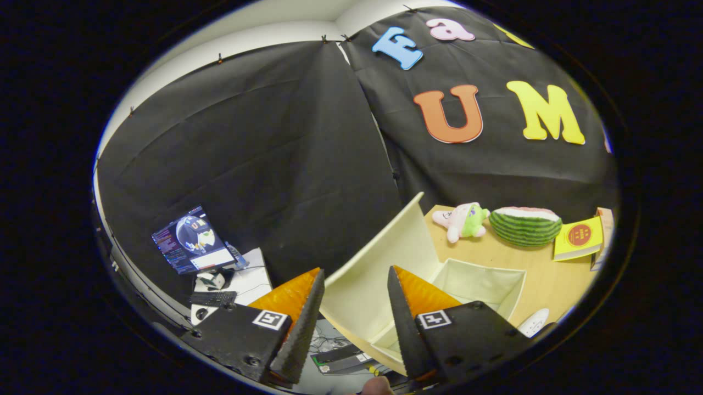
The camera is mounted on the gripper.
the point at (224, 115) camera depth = 63.4 centimeters
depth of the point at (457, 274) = 34.4 centimeters
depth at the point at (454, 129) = 65.6 centimeters
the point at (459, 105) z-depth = 56.6 centimeters
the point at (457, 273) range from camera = 34.4 centimeters
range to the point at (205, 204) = 74.0 centimeters
